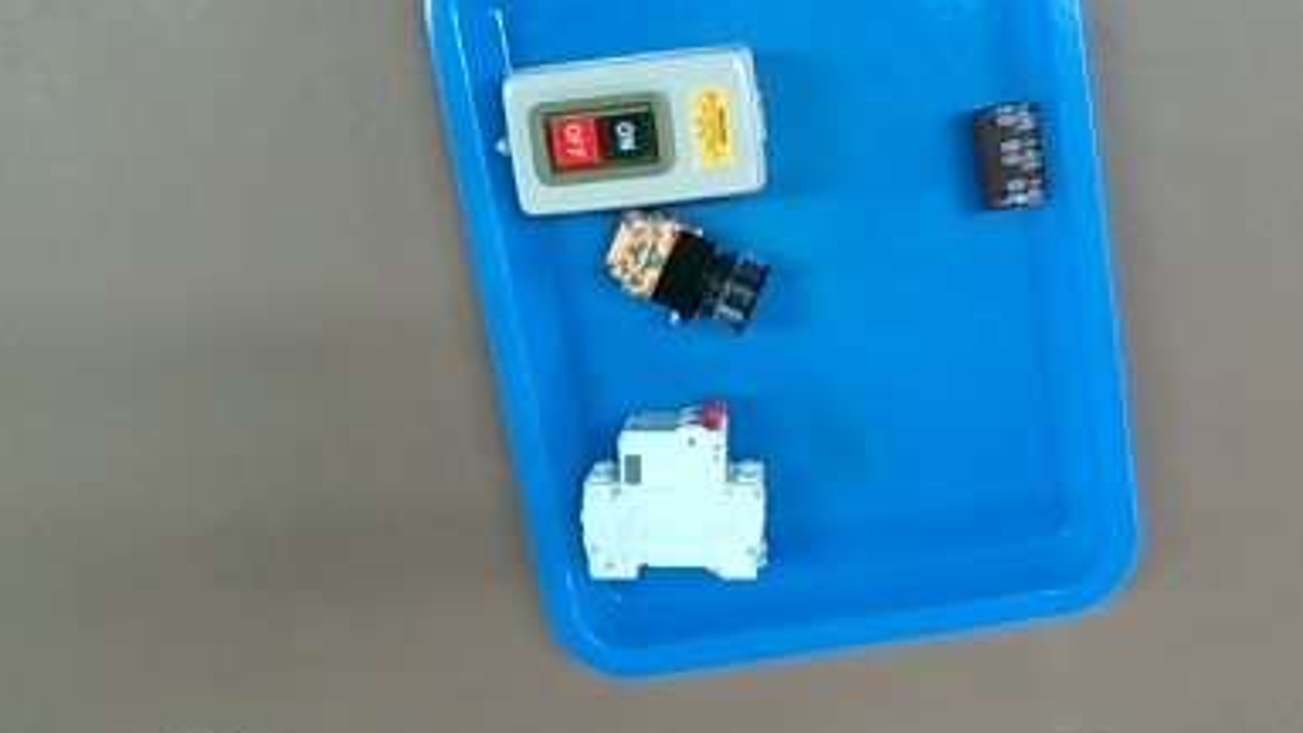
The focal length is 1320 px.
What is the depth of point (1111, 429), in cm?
56.5
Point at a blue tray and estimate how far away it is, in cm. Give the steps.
Pixel: (928, 395)
Edge pixels: (487, 311), (1100, 212)
Span in the image = sqrt((1100 - 487)^2 + (311 - 212)^2) = 621 px
Actual span: about 26.0 cm
Depth = focal length * actual span / span in the image = 1320 * 26.0 / 621 = 55.3 cm
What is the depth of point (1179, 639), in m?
0.61
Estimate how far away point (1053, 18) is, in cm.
53.4
